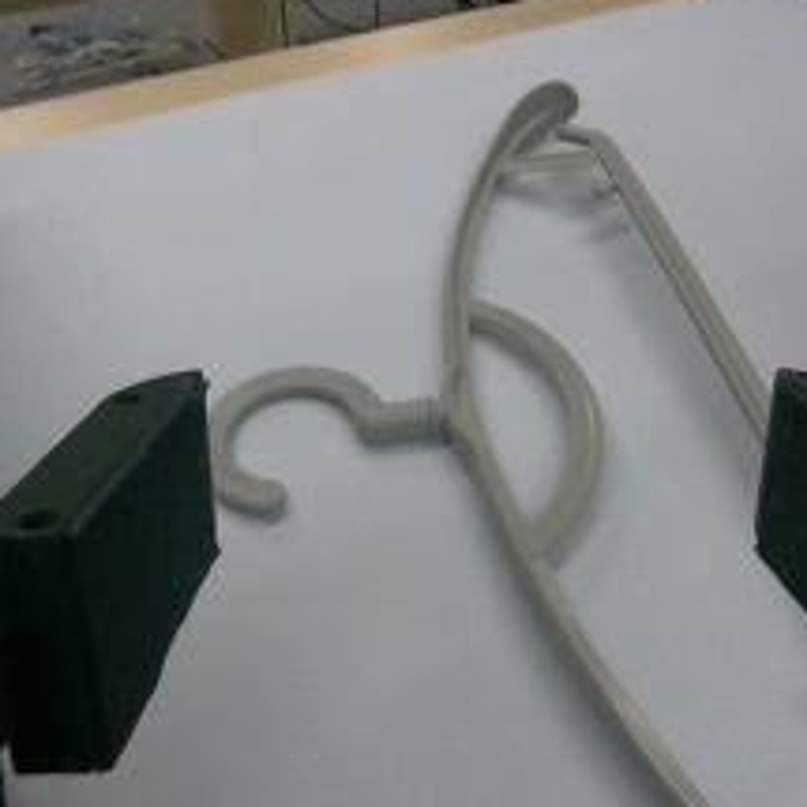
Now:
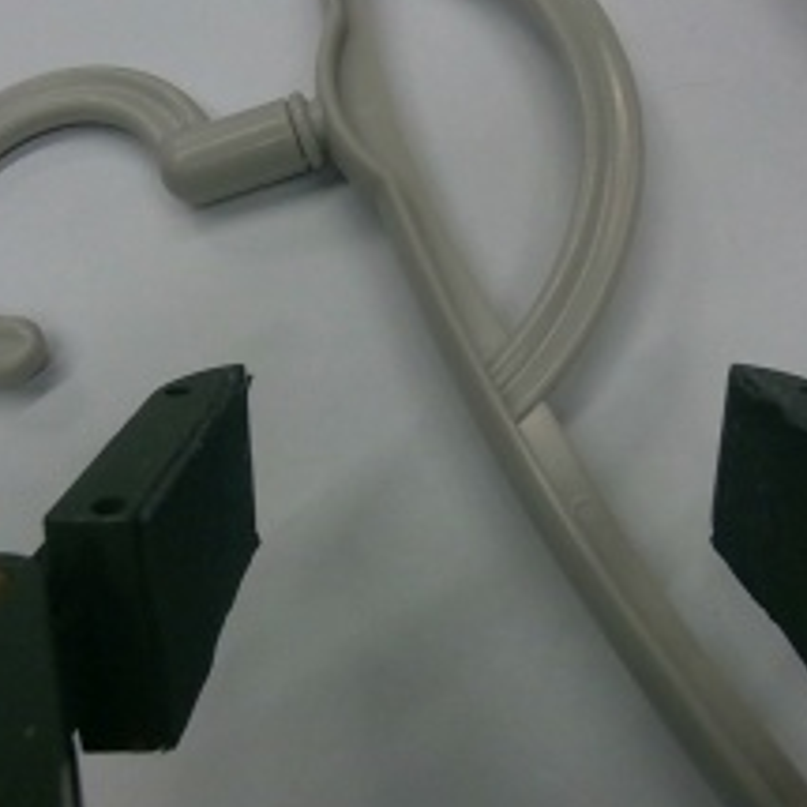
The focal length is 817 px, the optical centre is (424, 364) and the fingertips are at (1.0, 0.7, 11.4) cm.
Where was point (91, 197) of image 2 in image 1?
[313, 433]
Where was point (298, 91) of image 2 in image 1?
[431, 395]
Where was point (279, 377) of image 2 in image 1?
[404, 534]
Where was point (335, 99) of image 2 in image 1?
[451, 400]
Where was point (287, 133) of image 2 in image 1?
[424, 414]
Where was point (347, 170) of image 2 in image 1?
[451, 437]
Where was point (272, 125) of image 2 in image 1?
[416, 409]
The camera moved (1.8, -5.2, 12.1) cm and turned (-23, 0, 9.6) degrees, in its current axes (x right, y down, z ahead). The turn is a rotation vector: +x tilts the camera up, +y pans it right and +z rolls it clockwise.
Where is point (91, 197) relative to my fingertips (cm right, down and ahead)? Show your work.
In image 1: (313, 433)
Lens distortion: small
With the camera's turn undone = (313, 433) rotated by (23, 0, -9.6) degrees = (293, 116)
Parallax in x = 293 − 91 = 202 px
Pixels from centre = 293 − 424 = -131 px
Depth = (focal length × move right − pixels from centre × move ahead) / parallax = (817 × 1.8 − (-131) × 12.1) / 202 = (1470.6 − (-1585.1)) / 202 = 3055.7 / 202 = 15.1 cm
Right of the camera = (x − centre x) × depth / focal length = (91 − 424) × 15.1 / 817 = -6.2 cm
Down from the camera = (y − centre y) × depth / focal length = (197 − 364) × 15.1 / 817 = -3.1 cm
From the fingertips = (right, down, depth) − fingertips = (-6.2, -3.1, 15.1) − (1.0, 0.7, 11.4) = (-7.2, -3.8, 3.7) cm
Between the fingers? no
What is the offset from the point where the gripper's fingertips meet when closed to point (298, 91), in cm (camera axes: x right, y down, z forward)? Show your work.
In image 1: (431, 395)
Lens distortion: small
With the camera's turn undone = (431, 395) rotated by (23, 0, -9.6) degrees = (408, 53)
Parallax in x = 408 − 298 = 110 px
Pixels from centre = 408 − 424 = -16 px
Depth = (focal length × move right − pixels from centre × move ahead) / parallax = (817 × 1.8 − (-16) × 12.1) / 110 = (1470.6 − (-193.6)) / 110 = 1664.2 / 110 = 15.1 cm
Right of the camera = (x − centre x) × depth / focal length = (298 − 424) × 15.1 / 817 = -2.3 cm
Down from the camera = (y − centre y) × depth / focal length = (91 − 364) × 15.1 / 817 = -5.0 cm
From the fingertips = (right, down, depth) − fingertips = (-2.3, -5.0, 15.1) − (1.0, 0.7, 11.4) = (-3.3, -5.7, 3.7) cm
Between the fingers? no
